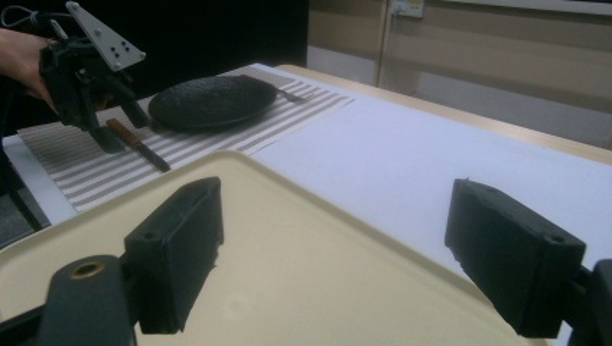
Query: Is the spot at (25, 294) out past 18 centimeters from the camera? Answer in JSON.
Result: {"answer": true}
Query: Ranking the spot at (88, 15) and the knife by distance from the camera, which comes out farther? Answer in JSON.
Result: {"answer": "knife"}
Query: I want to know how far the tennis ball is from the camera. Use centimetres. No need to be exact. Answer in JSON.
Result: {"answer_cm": null}
